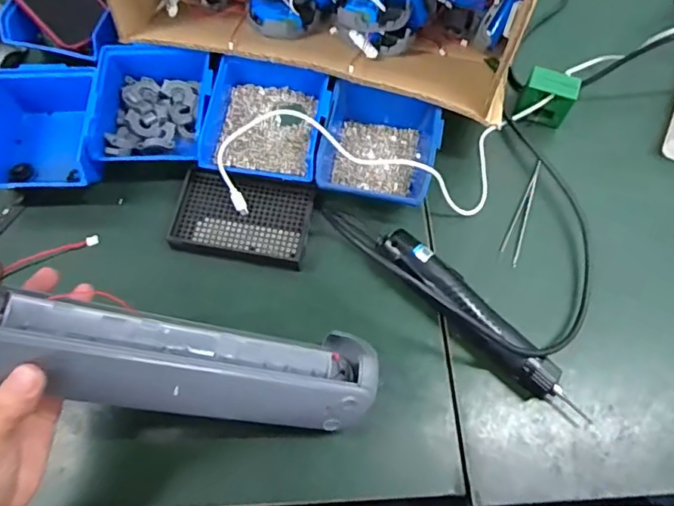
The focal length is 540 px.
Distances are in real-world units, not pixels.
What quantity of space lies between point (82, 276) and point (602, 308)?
1.755 ft

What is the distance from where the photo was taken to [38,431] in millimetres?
387

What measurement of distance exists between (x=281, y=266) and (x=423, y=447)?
218 mm

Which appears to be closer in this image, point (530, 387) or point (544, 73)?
point (530, 387)

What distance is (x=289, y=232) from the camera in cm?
54.7

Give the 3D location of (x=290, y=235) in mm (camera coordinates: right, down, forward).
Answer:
(-48, -18, 547)

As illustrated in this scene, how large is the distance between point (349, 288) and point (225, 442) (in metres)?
0.18

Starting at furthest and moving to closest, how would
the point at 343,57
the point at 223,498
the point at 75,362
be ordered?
the point at 343,57 > the point at 223,498 > the point at 75,362

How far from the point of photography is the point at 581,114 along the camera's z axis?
63.4 cm

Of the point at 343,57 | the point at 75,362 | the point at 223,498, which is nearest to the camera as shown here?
the point at 75,362

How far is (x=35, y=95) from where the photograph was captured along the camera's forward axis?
0.60 meters

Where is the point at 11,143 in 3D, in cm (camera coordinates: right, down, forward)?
(-35.7, -12.0, 58.5)

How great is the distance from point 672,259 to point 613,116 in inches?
7.47

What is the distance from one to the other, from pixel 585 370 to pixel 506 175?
0.711 feet

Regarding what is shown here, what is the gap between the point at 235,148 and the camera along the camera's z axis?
576 millimetres

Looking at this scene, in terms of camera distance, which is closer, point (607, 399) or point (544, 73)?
point (607, 399)

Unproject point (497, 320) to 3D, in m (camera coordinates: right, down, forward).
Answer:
(0.147, 0.062, 0.497)

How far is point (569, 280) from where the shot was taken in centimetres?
53.6

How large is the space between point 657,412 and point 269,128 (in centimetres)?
47.0

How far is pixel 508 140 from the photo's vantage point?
23.89 inches

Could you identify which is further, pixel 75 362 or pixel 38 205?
pixel 38 205

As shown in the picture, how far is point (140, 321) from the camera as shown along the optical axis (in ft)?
1.20

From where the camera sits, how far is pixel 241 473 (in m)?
0.48
